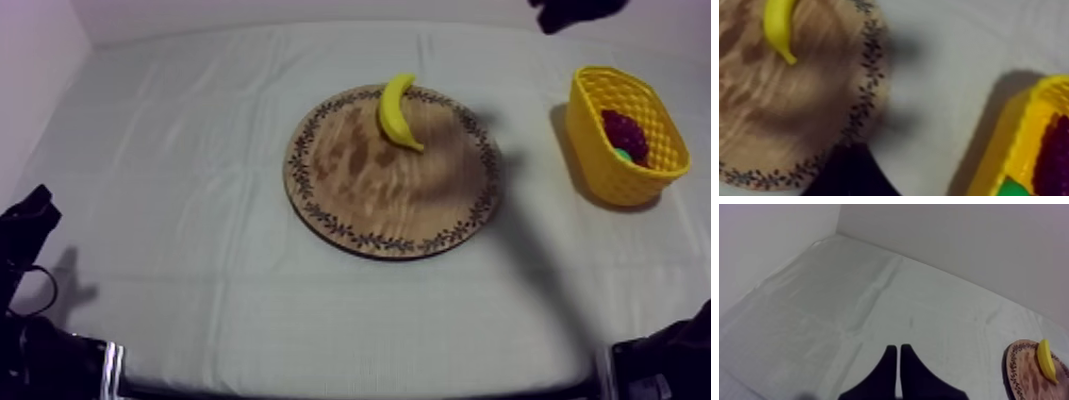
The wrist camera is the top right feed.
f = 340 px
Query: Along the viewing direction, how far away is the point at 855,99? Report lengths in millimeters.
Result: 380 millimeters
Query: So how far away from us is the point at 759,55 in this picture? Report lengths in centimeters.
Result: 38 centimeters
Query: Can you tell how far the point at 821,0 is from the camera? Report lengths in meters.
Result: 0.38 meters
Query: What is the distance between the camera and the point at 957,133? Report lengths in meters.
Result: 0.40 meters
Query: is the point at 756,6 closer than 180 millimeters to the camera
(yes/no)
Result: no
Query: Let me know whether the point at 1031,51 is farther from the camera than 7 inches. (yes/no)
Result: yes
